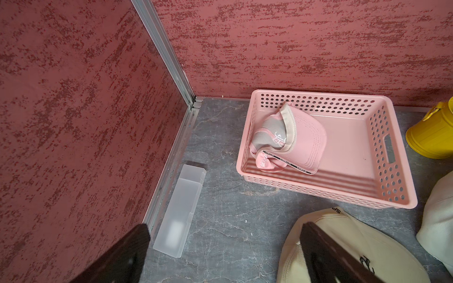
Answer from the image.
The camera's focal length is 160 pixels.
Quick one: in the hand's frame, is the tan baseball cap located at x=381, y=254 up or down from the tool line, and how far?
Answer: down by 9.3 inches
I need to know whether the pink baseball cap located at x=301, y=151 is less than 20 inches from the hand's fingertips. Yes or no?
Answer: yes
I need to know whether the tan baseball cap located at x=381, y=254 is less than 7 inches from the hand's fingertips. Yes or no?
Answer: no
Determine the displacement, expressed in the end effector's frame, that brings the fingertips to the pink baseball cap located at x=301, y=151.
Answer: right by 8.1 inches, then down by 5.2 inches, then forward by 12.2 inches
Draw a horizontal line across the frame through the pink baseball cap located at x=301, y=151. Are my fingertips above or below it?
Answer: below
